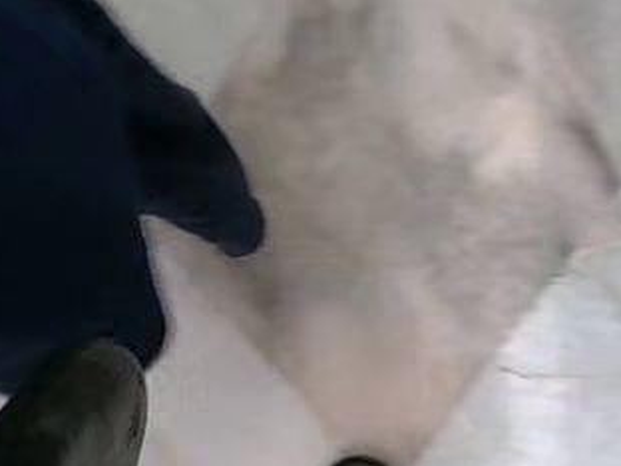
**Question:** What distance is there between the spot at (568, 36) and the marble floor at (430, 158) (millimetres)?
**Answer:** Roughly 132mm in a straight line.

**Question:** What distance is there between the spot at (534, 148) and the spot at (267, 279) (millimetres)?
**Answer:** Roughly 224mm in a straight line.

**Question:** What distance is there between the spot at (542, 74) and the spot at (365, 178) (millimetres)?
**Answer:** Roughly 150mm in a straight line.

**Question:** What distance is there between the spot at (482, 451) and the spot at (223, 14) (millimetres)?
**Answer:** Roughly 398mm in a straight line.

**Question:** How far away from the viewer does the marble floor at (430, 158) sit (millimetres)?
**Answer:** Approximately 619mm.

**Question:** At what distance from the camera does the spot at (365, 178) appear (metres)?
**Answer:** Looks like 0.626m.

